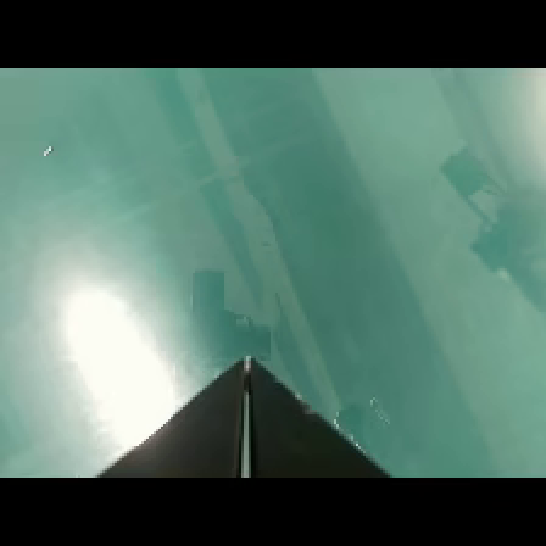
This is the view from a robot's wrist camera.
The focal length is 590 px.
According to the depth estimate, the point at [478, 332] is 37 cm from the camera.
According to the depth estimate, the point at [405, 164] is 38 cm from the camera.
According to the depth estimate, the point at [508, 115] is 38 cm from the camera.
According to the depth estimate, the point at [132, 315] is 38 cm from the camera.
